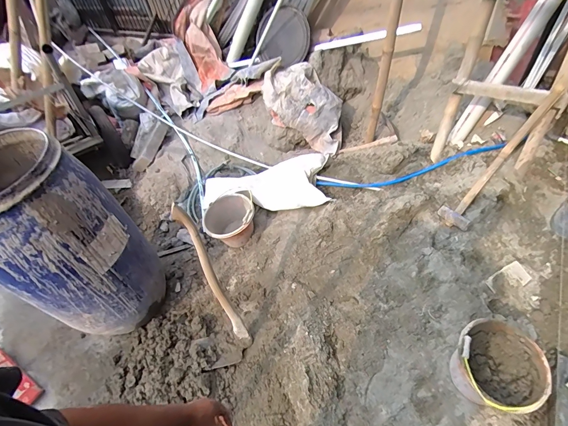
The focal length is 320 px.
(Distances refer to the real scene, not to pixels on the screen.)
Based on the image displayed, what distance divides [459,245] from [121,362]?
66.19 inches

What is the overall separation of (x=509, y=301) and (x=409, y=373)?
55.8 cm

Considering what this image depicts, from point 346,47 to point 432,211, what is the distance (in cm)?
128.0

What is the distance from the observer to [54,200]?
106.8 cm

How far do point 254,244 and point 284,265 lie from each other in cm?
22.6

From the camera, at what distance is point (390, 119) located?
231.5 centimetres

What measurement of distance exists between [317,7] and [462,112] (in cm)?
118.5

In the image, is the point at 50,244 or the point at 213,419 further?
the point at 50,244

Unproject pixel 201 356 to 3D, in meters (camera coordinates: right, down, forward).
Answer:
(-0.364, 0.634, 1.432)

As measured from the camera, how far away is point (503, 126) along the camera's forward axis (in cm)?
186.1

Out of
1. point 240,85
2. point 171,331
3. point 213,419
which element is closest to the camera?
point 213,419

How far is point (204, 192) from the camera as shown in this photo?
80.38 inches

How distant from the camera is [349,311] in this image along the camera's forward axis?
1521 millimetres

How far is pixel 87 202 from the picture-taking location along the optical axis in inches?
46.05

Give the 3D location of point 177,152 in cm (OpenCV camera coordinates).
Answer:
(-76.6, -43.7, 233.5)

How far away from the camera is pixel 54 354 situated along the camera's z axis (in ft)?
5.294

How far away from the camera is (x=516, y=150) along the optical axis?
169.4 centimetres

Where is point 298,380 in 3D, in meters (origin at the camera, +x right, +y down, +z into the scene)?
(0.054, 0.642, 1.244)

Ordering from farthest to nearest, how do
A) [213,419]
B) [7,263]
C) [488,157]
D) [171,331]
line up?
[488,157] → [171,331] → [7,263] → [213,419]

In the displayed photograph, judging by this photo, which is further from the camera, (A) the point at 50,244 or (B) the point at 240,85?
(B) the point at 240,85

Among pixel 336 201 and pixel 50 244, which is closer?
pixel 50 244

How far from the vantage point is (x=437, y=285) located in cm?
140.9

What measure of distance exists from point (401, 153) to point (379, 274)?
74.4 centimetres
